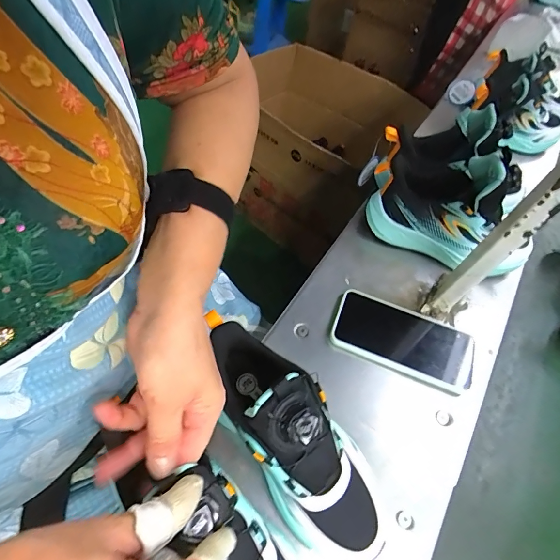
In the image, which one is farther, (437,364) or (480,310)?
(480,310)

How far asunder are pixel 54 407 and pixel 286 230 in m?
0.939

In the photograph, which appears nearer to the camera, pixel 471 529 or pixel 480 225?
pixel 471 529

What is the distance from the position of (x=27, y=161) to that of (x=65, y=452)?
21.3 centimetres

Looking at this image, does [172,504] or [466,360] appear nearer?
[172,504]

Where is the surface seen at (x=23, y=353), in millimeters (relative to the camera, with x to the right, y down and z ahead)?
(-118, 34, 170)

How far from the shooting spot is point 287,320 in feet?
1.418

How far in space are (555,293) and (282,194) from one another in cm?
72.1

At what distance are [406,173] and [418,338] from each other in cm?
20.1

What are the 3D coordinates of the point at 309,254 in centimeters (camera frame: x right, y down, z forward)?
(8.5, -7.4, 107.6)

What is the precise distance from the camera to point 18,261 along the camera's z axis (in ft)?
0.455

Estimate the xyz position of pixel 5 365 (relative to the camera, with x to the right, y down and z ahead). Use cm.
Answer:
(-12.3, 3.9, 16.6)

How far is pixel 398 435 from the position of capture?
38.6 centimetres

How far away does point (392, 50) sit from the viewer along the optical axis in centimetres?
136.5

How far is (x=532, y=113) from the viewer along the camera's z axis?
60.7cm

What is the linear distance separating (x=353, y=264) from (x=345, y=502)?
28.3cm

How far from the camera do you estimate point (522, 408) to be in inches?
16.77

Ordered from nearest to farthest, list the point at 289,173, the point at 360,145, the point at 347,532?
the point at 347,532 → the point at 289,173 → the point at 360,145

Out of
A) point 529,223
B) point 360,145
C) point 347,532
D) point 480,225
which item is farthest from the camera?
point 360,145

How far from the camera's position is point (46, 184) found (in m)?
0.140

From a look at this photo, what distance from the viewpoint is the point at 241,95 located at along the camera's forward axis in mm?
289

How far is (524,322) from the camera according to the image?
1.688ft

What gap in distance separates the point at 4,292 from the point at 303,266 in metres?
0.985
